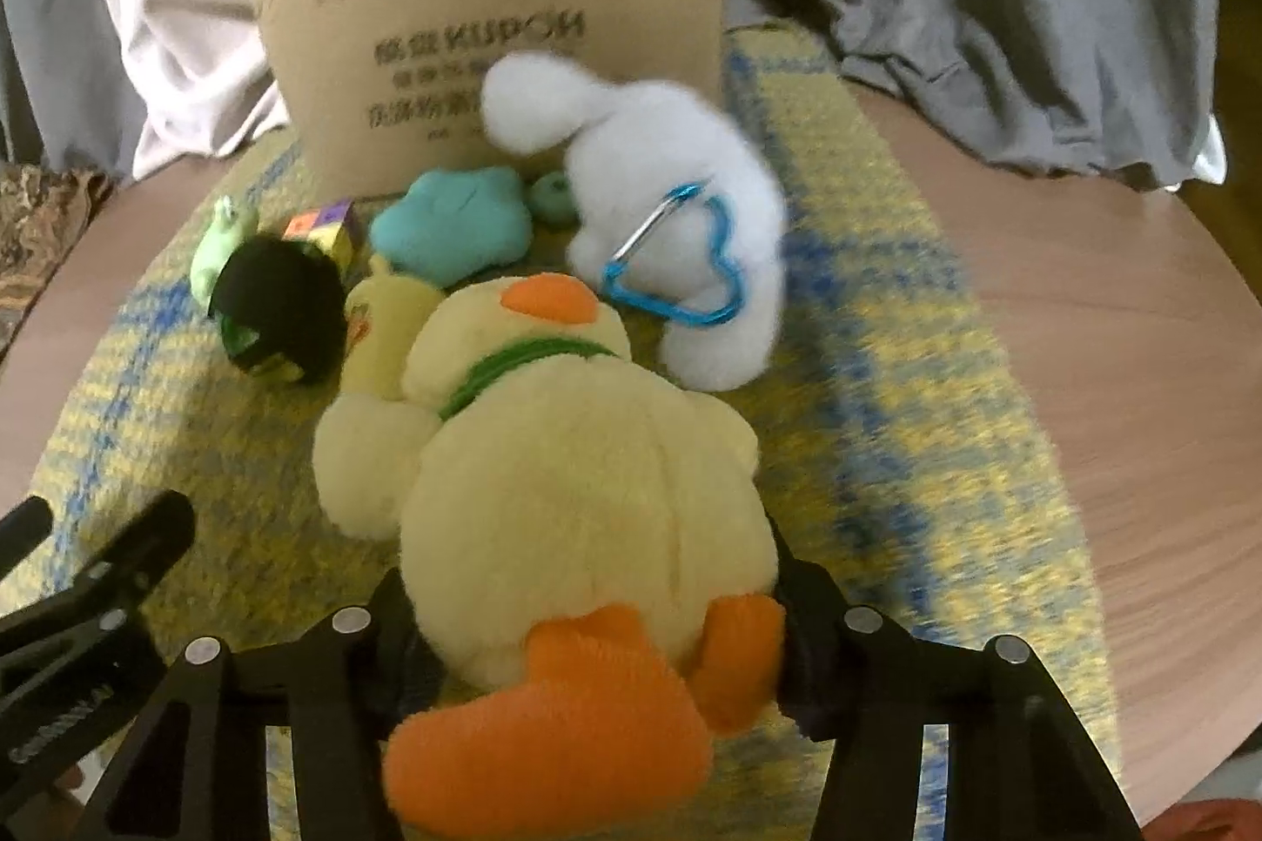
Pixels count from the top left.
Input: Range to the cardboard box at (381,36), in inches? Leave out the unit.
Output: 7.9
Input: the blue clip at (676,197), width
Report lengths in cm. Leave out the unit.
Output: 3.6
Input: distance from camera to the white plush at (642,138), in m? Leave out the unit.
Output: 0.146
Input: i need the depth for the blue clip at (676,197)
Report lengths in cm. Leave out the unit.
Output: 14.3
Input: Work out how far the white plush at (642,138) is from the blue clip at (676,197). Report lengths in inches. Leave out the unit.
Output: 0.8
